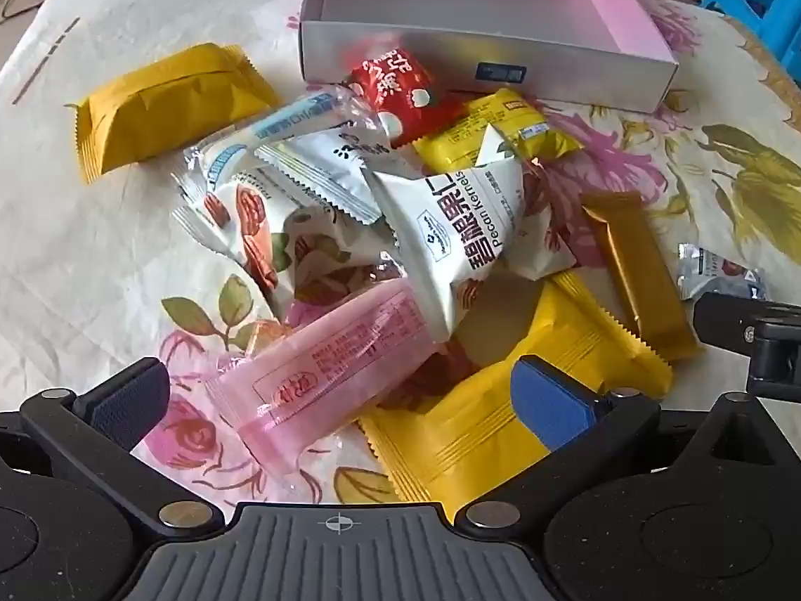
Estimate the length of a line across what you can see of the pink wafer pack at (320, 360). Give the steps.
True size ~ 3.7 cm
Edges: (302, 328), (353, 417)
Size in pixels = sqrt((353 - 302)**2 + (417 - 328)**2) = 103 px
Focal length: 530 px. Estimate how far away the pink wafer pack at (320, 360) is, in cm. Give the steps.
Distance from the camera = focal length * true size / size in pixels = 530 * 3.7 / 103 = 19.0 cm
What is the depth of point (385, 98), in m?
0.28
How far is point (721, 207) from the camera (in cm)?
27.9
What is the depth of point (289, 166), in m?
0.23
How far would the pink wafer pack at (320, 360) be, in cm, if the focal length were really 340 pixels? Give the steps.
Distance from the camera = focal length * true size / size in pixels = 340 * 3.7 / 103 = 12.2 cm
